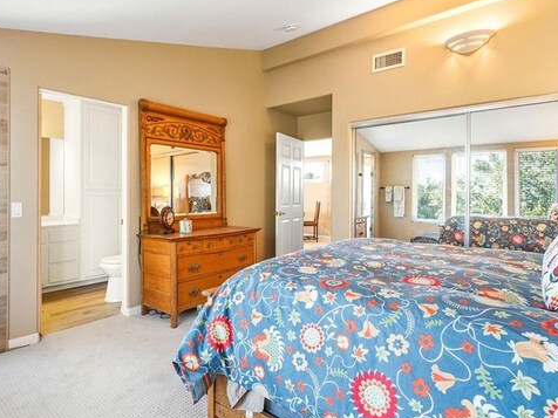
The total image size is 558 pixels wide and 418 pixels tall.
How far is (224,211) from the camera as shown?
429 centimetres

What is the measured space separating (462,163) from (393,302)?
2.76m

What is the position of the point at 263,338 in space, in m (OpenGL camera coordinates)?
(-0.07, -0.51, -1.40)

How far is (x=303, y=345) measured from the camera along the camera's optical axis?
131 cm

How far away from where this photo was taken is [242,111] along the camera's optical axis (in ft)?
14.8

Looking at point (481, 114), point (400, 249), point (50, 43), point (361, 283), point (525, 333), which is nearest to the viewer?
point (525, 333)

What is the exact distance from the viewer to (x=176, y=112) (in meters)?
3.66

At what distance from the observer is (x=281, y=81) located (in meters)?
4.66

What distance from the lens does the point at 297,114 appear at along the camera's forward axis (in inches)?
212

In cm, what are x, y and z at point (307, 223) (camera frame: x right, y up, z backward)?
(64, -31, -819)

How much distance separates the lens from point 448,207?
143 inches

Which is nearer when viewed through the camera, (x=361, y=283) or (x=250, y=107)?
(x=361, y=283)

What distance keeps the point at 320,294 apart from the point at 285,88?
151 inches

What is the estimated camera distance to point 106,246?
456 cm

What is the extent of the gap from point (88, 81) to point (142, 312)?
2.31 metres

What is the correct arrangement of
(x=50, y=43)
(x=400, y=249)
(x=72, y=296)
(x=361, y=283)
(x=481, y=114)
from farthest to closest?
(x=72, y=296) > (x=481, y=114) > (x=50, y=43) > (x=400, y=249) > (x=361, y=283)

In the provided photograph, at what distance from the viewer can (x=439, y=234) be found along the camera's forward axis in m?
3.67

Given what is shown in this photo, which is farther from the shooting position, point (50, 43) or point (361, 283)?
point (50, 43)

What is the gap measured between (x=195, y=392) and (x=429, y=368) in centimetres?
102

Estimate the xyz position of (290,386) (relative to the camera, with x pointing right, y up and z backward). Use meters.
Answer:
(0.04, -0.66, -1.33)

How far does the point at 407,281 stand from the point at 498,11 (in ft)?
9.79

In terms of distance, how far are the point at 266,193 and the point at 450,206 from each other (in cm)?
232

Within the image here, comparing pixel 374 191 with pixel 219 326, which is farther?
pixel 374 191
